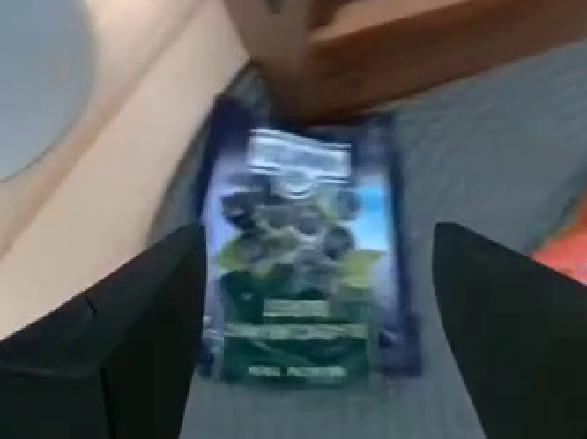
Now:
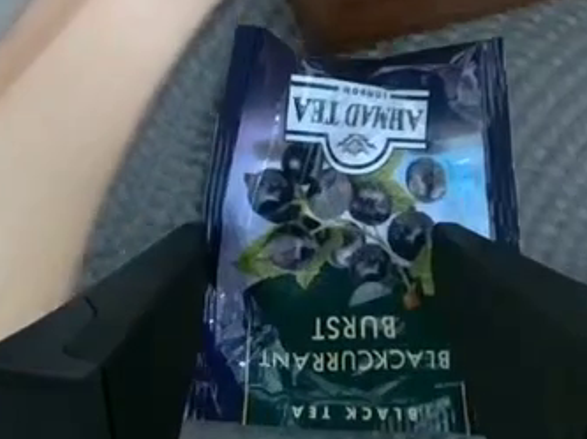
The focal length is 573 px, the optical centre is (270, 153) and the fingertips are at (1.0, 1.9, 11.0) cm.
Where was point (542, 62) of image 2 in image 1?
[451, 124]
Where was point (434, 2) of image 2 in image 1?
[366, 89]
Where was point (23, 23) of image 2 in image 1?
[80, 124]
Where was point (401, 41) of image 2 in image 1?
[346, 116]
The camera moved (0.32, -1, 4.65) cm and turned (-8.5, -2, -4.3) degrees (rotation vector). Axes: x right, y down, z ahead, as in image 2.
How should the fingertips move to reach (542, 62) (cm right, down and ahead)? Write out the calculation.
Same point in image 1: (451, 124)
Lens distortion: small
Corrected for the turn = (451, 124) rotated by (8.5, 2, 4.3) degrees = (482, 52)
Shift in x = 482 - 542 = -60 px
Pixels from centre = 482 - 270 = 212 px
Depth = (focal length * move right - pixels from centre * move ahead) / shift = (573 * 0.32 - 212 * 4.65) / (-60) = (183.36 - 985.8) / (-60) = -802.44 / (-60) = 13.4 cm
Right of the camera = (x - centre x) * depth / focal length = (542 - 270) * 13.4 / 573 = 6.4 cm
Down from the camera = (y - centre y) * depth / focal length = (62 - 153) * 13.4 / 573 = -2.1 cm
From the fingertips = (right, down, depth) - fingertips = (6.4, -2.1, 13.4) - (1.0, 1.9, 11.0) = (5.4, -4.0, 2.4) cm
If I closed now, would that point be between the fingertips? no
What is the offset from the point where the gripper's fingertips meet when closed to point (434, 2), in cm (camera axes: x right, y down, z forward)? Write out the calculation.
Same point in image 1: (366, 89)
Lens distortion: small
Corrected for the turn = (366, 89) rotated by (8.5, 2, 4.3) degrees = (398, 9)
Shift in x = 398 - 434 = -36 px
Pixels from centre = 398 - 270 = 128 px
Depth = (focal length * move right - pixels from centre * move ahead) / shift = (573 * 0.32 - 128 * 4.65) / (-36) = (183.36 - 595.2) / (-36) = -411.84 / (-36) = 11.4 cm
Right of the camera = (x - centre x) * depth / focal length = (434 - 270) * 11.4 / 573 = 3.3 cm
Down from the camera = (y - centre y) * depth / focal length = (2 - 153) * 11.4 / 573 = -3.0 cm
From the fingertips = (right, down, depth) - fingertips = (3.3, -3.0, 11.4) - (1.0, 1.9, 11.0) = (2.3, -4.9, 0.4) cm
If I closed now, would that point be between the fingertips? no
